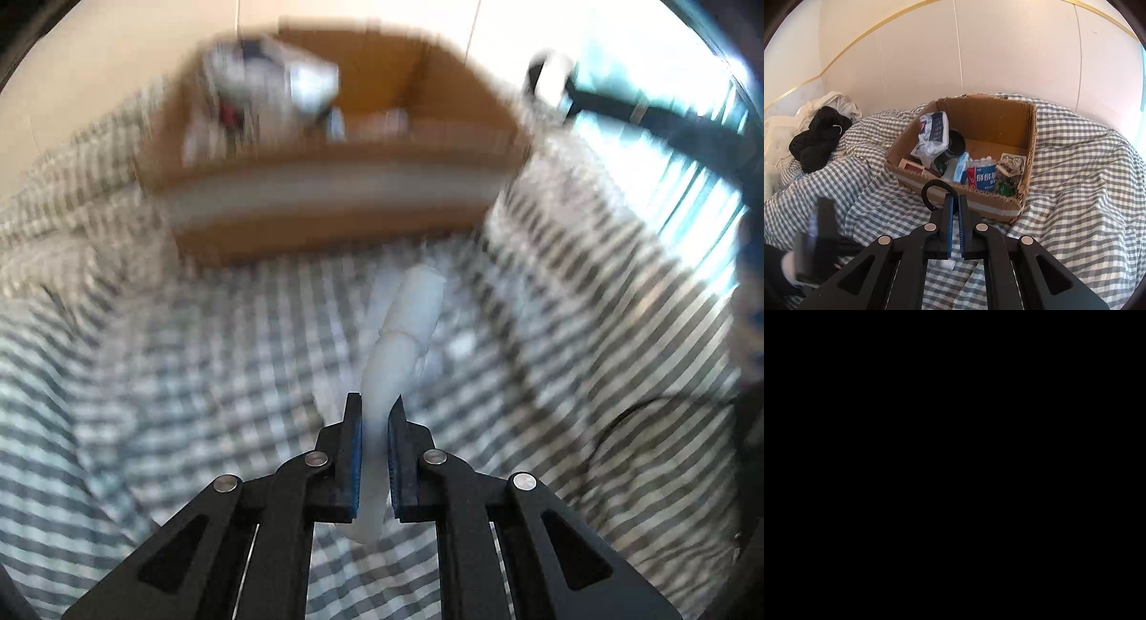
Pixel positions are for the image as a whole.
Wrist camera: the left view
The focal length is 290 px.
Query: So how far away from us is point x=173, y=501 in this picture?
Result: 0.126 metres.
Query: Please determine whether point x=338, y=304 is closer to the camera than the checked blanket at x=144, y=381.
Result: No.
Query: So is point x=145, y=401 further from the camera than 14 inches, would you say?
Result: No.
